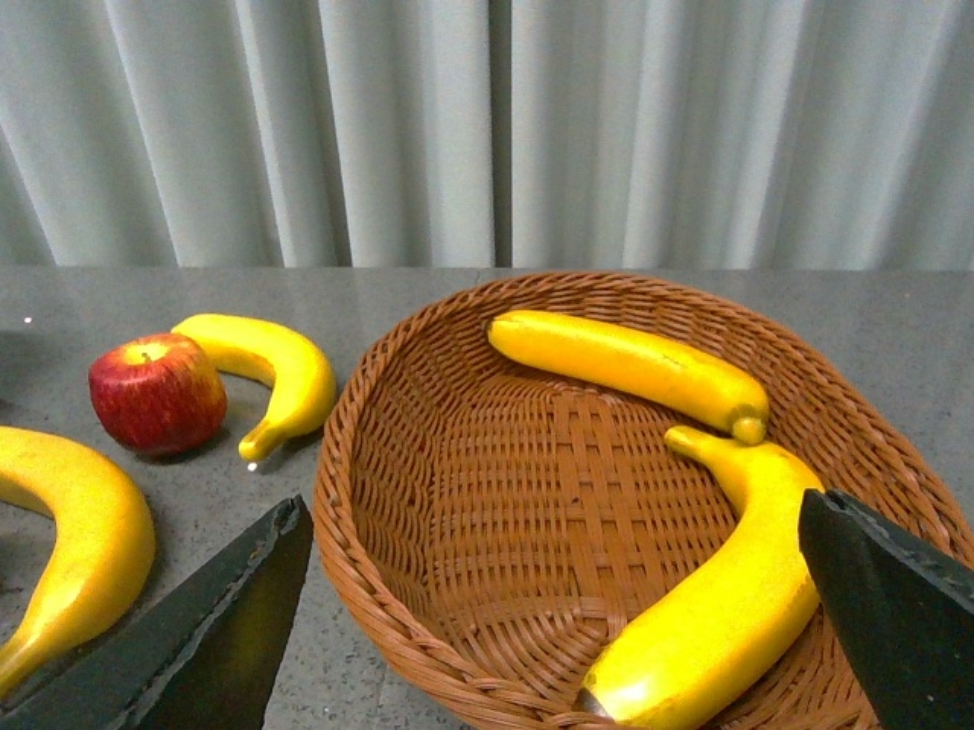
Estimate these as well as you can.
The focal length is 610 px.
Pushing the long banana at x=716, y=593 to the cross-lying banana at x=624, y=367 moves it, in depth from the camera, farther
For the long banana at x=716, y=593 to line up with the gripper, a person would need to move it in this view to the left.
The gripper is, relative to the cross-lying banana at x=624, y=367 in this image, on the left.
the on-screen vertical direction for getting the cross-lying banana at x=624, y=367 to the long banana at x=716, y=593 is down
